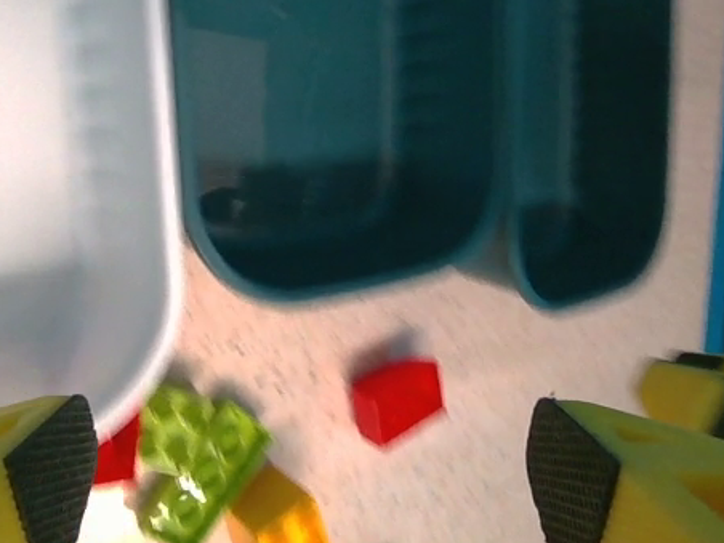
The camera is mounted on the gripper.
> If the image is read out row by row starting from the top, is the red lego @ <396, 394> reached before the orange-yellow brick @ <276, 526>?
yes
> Is the red lego @ <396, 394>'s pixel column index in the image lower than the orange-yellow brick @ <276, 526>'s?
no
> Sliding the red lego @ <396, 394> straight sideways in the image until it meets the orange-yellow brick @ <276, 526>, which direction would it travel: right or left?
left
